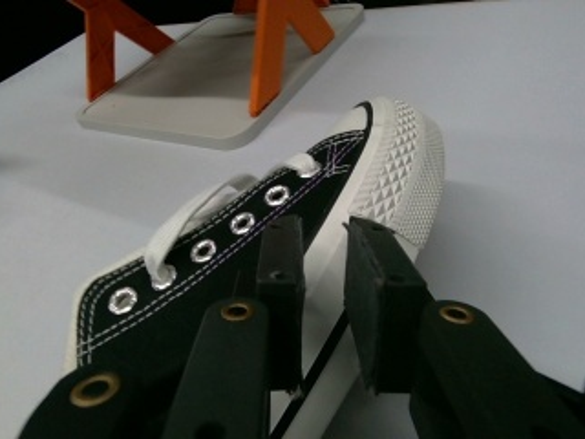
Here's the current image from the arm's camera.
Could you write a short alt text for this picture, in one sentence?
A robot gripper reaches toward a black and white shoe lying on a white surface.
Which is nearer in depth, the spot at <446, 21> or the spot at <154, 412>?
the spot at <154, 412>
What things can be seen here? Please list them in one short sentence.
There is a black and white lace-up shoe, a grey tray-like base with orange supports, and a black gripper, all over a white surface.
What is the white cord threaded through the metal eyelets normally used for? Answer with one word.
Fastening
Quick one: depth of the sneaker at <198, 275>?
approximately 5.2in
distance from camera to the spot at <172, 75>?
approximately 17.2in
